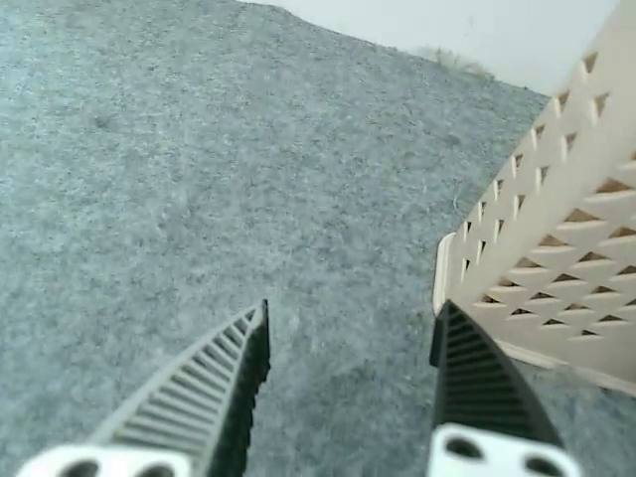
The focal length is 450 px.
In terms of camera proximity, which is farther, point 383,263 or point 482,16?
point 482,16

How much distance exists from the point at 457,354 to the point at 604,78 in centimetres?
10.5

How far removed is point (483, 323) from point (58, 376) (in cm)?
18.8

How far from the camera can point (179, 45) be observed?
1.114ft

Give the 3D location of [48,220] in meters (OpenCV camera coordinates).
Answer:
(-0.138, -0.011, 0.231)

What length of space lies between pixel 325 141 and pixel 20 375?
8.27 inches

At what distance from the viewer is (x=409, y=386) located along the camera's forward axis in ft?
0.65

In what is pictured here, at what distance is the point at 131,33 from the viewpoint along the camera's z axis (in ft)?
1.11

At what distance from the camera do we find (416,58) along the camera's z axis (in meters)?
0.39

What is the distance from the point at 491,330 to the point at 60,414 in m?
0.19

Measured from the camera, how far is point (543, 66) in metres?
0.39

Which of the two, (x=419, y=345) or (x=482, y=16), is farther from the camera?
(x=482, y=16)

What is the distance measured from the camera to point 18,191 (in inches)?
9.40

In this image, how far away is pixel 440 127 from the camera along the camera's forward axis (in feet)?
1.09

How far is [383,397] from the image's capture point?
0.19 metres

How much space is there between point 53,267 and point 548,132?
22.5 cm

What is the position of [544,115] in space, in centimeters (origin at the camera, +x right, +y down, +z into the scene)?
(9.1, -5.1, 18.1)

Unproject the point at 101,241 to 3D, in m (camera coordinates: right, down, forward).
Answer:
(-0.108, 0.000, 0.226)

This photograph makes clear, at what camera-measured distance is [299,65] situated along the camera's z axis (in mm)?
351

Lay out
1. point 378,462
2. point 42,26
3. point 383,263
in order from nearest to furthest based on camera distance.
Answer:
1. point 378,462
2. point 383,263
3. point 42,26

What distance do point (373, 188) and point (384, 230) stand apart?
0.124 ft

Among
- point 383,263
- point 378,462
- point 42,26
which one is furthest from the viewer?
point 42,26

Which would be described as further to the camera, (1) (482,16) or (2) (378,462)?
(1) (482,16)
